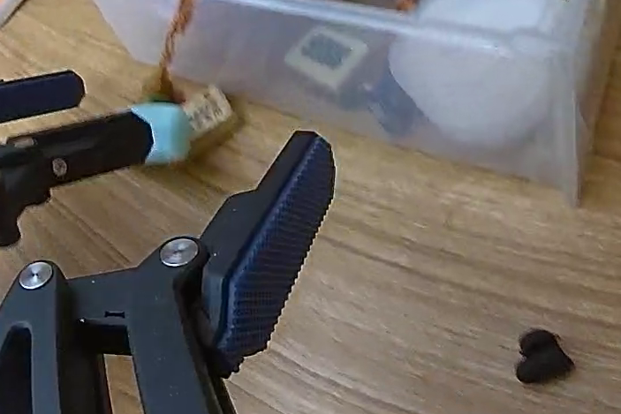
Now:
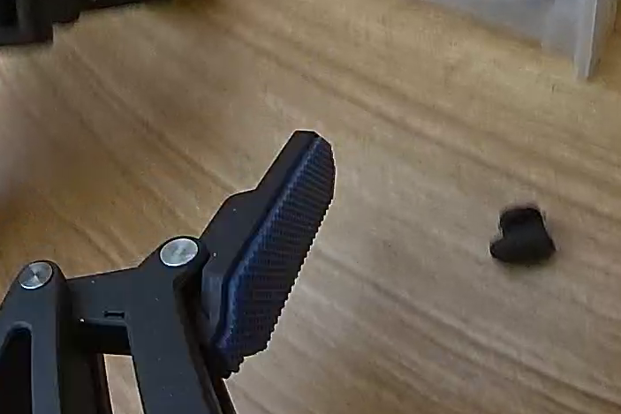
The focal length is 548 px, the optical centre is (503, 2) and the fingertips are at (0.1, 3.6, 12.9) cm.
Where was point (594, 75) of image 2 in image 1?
[582, 199]
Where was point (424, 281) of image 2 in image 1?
[462, 406]
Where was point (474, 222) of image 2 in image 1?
[497, 350]
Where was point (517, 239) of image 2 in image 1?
[537, 361]
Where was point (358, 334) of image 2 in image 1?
out of view
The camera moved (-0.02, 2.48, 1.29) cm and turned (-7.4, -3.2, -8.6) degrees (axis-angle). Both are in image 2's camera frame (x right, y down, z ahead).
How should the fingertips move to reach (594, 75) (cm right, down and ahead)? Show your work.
In image 1: (582, 199)
Lens distortion: too large to triangulate
Depth ~ 17.0 cm
Right of the camera = (x - centre x) * depth / focal length = (594 - 503) * 17.0 / 548 = 2.8 cm
Down from the camera = (y - centre y) * depth / focal length = (75 - 2) * 17.0 / 548 = 2.3 cm
From the fingertips = (right, down, depth) - fingertips = (2.8, 2.3, 17.0) - (0.1, 3.6, 12.9) = (2.7, -1.3, 4.1) cm
Between the fingers? no
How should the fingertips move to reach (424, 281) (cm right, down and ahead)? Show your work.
In image 1: (462, 406)
Lens distortion: too large to triangulate
Depth ~ 12.8 cm
Right of the camera ~ -2.1 cm
Down from the camera ~ 7.2 cm
From the fingertips = (right, down, depth) - fingertips = (-2.1, 7.2, 12.8) - (0.1, 3.6, 12.9) = (-2.2, 3.6, -0.1) cm
Between the fingers? no
